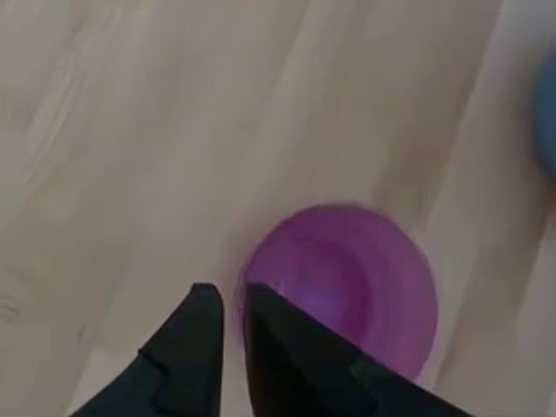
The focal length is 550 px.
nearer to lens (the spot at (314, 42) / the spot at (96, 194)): The spot at (96, 194)
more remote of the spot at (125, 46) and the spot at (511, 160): The spot at (511, 160)
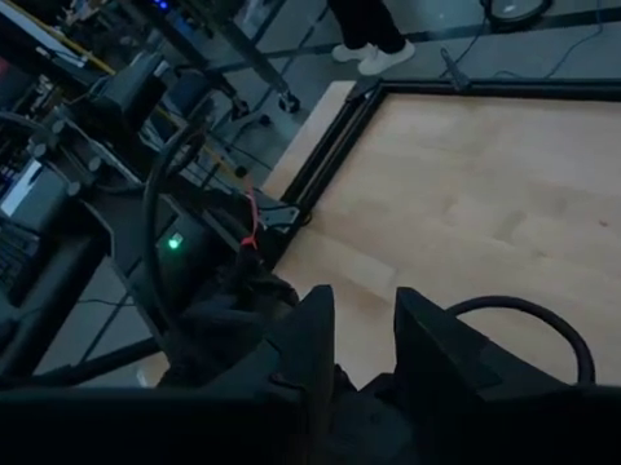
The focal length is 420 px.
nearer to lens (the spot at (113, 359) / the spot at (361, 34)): The spot at (113, 359)
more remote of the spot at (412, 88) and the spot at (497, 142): The spot at (412, 88)
